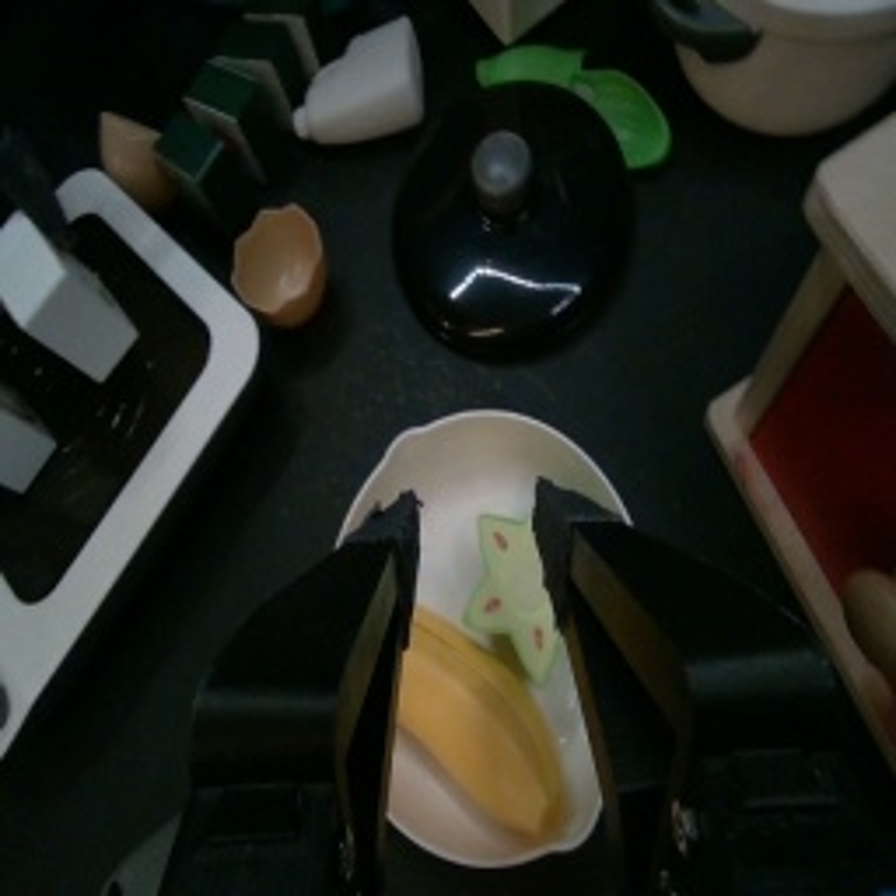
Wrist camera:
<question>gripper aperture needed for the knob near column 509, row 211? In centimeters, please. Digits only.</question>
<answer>2.5</answer>
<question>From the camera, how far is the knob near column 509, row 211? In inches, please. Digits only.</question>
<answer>9.4</answer>
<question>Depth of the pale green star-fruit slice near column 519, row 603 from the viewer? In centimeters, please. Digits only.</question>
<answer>19.4</answer>
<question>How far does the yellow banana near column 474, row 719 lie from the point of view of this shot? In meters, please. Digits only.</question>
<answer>0.183</answer>
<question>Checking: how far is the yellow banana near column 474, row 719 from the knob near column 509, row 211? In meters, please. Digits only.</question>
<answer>0.155</answer>
